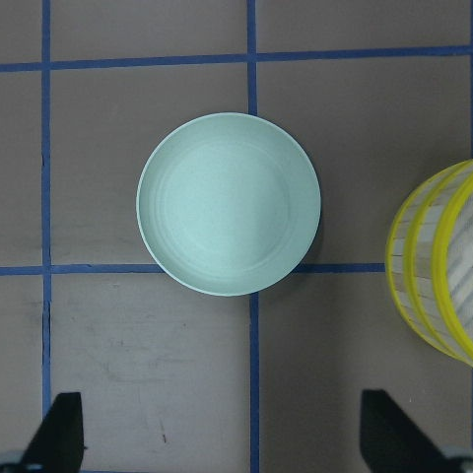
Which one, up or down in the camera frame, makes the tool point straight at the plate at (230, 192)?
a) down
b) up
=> b
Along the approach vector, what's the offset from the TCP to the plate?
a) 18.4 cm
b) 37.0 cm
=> b
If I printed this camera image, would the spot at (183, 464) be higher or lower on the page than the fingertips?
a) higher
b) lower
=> b
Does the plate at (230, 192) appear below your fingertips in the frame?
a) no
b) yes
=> a
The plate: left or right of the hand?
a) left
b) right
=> b
